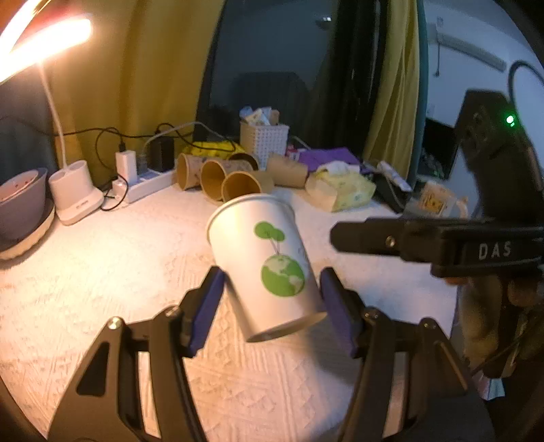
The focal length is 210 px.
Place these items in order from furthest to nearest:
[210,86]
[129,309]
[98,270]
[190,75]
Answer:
[210,86] → [190,75] → [98,270] → [129,309]

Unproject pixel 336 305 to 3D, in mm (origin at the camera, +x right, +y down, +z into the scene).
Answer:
(31, 40, 89)

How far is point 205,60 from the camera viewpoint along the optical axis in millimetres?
329

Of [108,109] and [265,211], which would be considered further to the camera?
[108,109]

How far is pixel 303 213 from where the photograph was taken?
364 millimetres

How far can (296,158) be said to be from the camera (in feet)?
1.744

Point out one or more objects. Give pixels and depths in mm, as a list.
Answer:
- power strip (142, 187): 332 mm
- white paper cup (265, 265): 111 mm
- mug (435, 204): 382 mm

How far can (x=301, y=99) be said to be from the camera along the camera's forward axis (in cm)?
87.5

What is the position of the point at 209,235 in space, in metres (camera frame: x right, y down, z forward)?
(-0.042, 0.011, 0.138)

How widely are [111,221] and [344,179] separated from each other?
0.418 metres

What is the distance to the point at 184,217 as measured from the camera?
305mm

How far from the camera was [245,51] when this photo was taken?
488 millimetres

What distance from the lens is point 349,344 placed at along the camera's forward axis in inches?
2.68

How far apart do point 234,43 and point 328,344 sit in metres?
0.705

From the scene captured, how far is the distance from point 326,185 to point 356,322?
322 millimetres

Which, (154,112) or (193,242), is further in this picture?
(154,112)

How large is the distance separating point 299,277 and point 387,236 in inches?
2.05

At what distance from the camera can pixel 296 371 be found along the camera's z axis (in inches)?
5.45
